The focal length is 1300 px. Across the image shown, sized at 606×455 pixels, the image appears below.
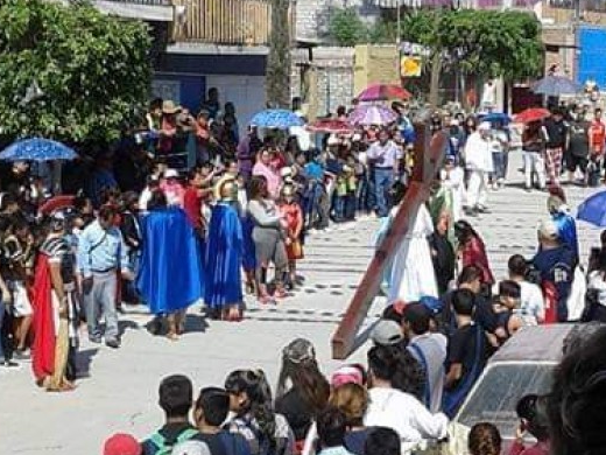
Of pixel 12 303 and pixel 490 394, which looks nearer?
pixel 490 394

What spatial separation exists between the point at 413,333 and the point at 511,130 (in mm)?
29809

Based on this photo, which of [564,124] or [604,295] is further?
[564,124]

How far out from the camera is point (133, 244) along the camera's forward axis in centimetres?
1542

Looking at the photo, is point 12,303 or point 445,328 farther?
point 12,303

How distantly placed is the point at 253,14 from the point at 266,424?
2374 centimetres

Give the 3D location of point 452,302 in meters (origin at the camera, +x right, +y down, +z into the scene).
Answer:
(1.07, 0.54, 9.25)

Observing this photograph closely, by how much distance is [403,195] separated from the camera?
46.5ft

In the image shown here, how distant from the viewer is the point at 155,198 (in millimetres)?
14426

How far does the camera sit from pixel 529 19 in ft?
147

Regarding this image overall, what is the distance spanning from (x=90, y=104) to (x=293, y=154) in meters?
4.31

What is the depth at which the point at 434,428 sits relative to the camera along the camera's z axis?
717 cm

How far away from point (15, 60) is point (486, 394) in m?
12.2

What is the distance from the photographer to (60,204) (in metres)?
13.6

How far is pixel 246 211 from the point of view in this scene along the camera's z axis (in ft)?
51.2

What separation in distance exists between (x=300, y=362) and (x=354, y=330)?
6110mm

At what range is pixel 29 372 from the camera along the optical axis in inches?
497

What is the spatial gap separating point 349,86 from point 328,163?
58.4 ft

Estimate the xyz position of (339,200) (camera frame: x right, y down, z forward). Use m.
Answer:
(0.66, -0.49, 23.40)

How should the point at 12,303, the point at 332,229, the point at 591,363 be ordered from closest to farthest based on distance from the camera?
the point at 591,363 → the point at 12,303 → the point at 332,229

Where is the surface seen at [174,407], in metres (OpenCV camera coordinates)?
(-0.64, 0.90, 6.56)

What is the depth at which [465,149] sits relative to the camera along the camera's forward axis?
982 inches

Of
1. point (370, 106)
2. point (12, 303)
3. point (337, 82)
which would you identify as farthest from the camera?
point (337, 82)
